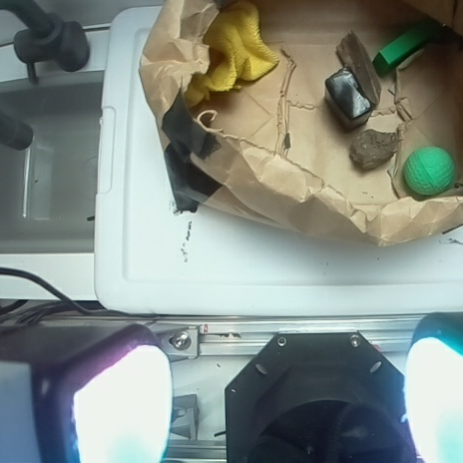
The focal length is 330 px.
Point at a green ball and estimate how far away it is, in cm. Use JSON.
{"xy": [429, 170], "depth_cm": 25.6}
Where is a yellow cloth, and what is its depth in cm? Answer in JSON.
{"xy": [231, 54], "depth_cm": 25.5}
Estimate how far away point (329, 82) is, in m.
0.253
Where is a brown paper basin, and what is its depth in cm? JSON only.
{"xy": [303, 189], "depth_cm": 17.2}
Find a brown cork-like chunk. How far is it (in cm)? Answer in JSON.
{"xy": [375, 147], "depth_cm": 27.0}
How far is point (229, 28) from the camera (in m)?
0.253
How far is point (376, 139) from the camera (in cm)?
26.8
